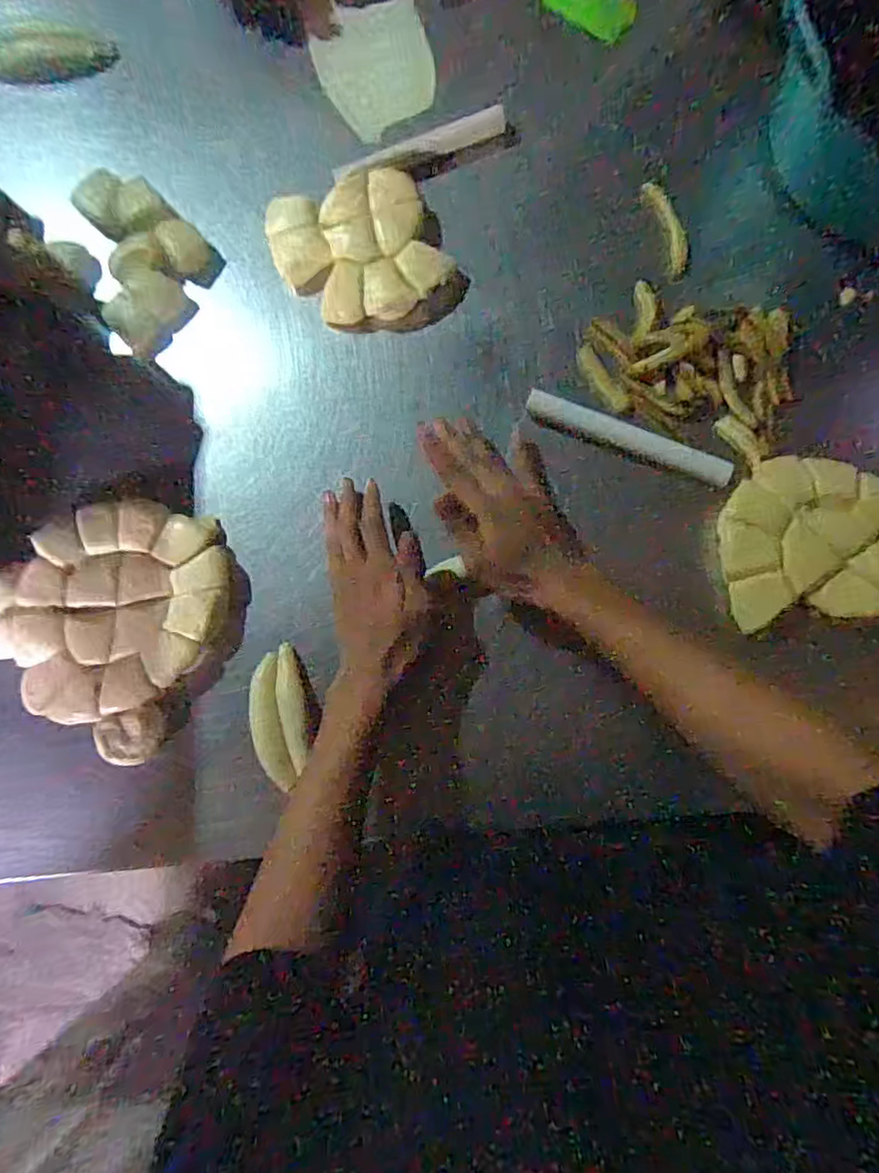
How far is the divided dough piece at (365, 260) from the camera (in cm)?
57.6
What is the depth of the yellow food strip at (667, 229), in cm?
56.8
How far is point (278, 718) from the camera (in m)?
0.516
